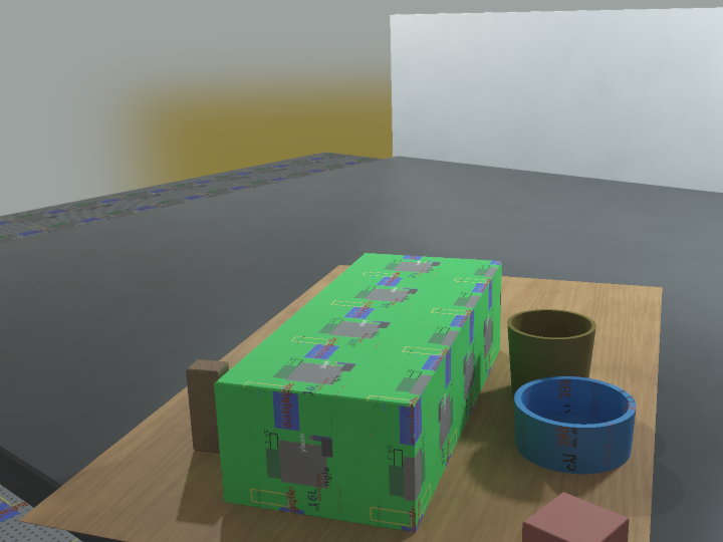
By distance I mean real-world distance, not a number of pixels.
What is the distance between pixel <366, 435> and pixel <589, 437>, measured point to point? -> 13.2 cm.
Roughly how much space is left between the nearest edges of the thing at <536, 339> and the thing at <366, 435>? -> 1.6 cm.
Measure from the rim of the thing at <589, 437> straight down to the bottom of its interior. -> 2.4 cm.
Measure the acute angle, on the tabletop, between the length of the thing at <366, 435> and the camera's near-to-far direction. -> 19 degrees.
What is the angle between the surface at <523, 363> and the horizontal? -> 85 degrees.
